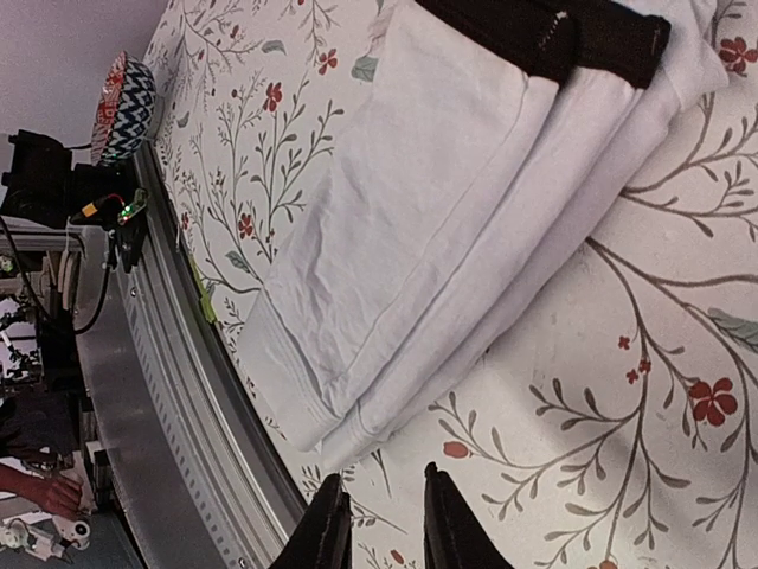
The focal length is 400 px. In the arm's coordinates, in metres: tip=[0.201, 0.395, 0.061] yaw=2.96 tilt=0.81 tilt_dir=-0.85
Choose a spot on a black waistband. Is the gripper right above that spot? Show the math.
Black waistband: pixel (533, 36)
Going straight down, the gripper lands at: (480, 429)
Offset right in the image: about 0.036 m
Offset up in the image: about 0.118 m
Image right, in the arm's axes = (cos(yaw), sin(yaw)) = (cos(2.96), sin(2.96)) = (-0.984, 0.181)
Image up, in the arm's axes = (-sin(yaw), cos(yaw)) = (-0.181, -0.984)
Move = offset right * image right + offset up * image up = 0.036 * (-0.984, 0.181) + 0.118 * (-0.181, -0.984) = (-0.057, -0.110) m
Target = tip + move = (0.201, 0.395) + (-0.057, -0.110) = (0.144, 0.285) m
Distance to move = sqrt((-0.057)^2 + (-0.110)^2) = 0.124 m
Lined up (within 0.02 m)? 0.124 >= 0.02, so no
